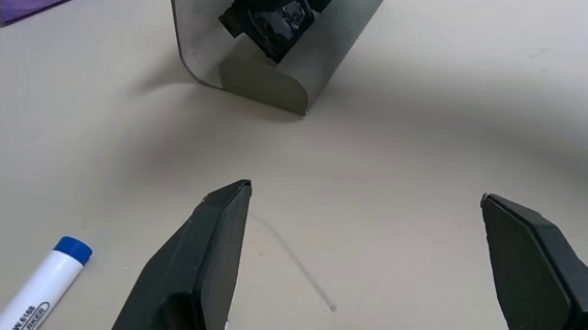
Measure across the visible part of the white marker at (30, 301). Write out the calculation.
Physical size: about 1.3 cm
Edges: (19, 293), (47, 314)
Size in pixels = sqrt((47 - 19)^2 + (314 - 293)^2) = 35 px
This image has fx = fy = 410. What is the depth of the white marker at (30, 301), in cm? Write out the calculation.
Distance = focal length * physical size / size in pixels = 410 * 1.3 / 35 = 15.2 cm
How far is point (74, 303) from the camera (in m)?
0.169
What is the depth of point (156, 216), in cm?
19.7
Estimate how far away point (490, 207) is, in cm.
11.7
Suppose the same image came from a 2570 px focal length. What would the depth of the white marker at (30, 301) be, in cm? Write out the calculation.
Distance = focal length * physical size / size in pixels = 2570 * 1.3 / 35 = 95.5 cm
